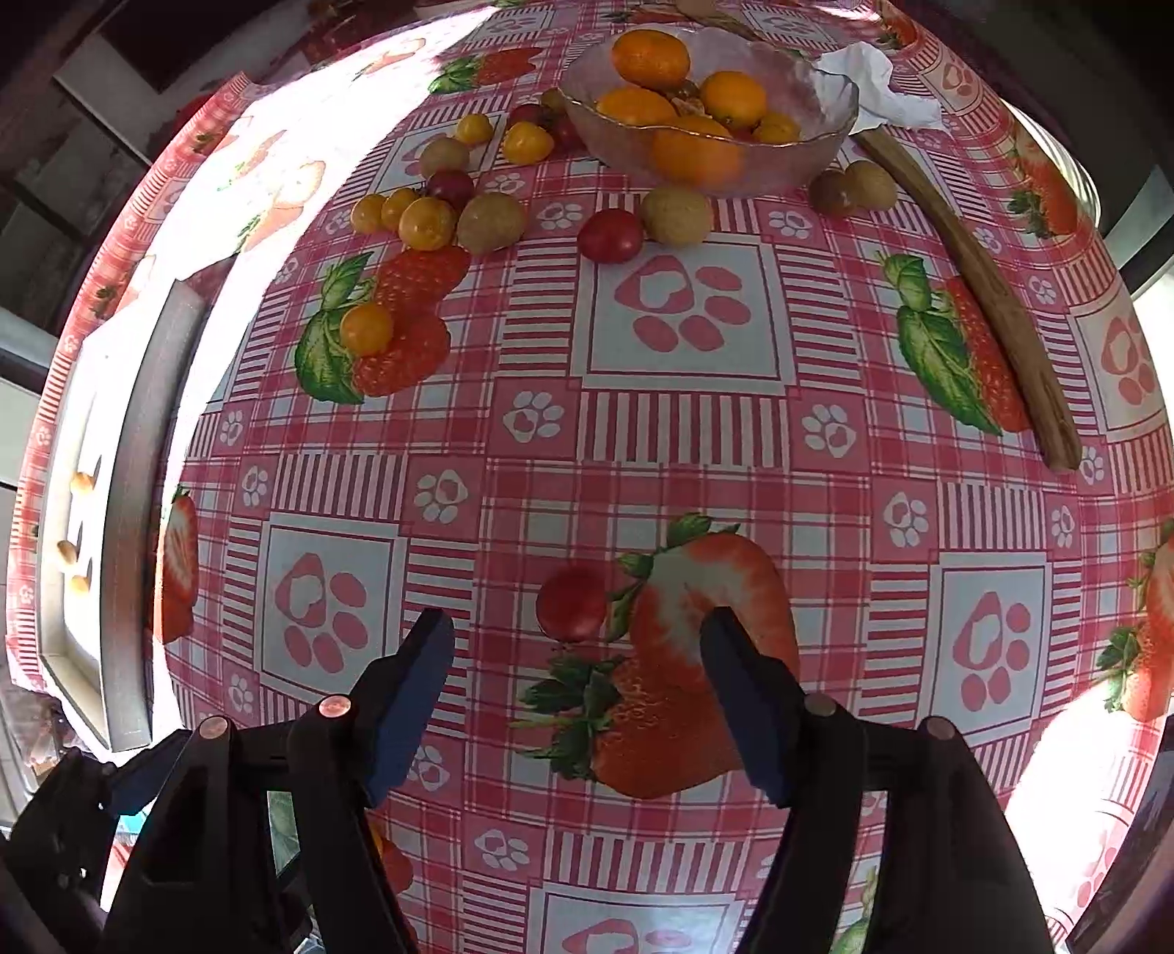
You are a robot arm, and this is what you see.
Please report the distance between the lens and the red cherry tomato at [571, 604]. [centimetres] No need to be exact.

12

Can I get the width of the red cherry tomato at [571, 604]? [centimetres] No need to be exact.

2

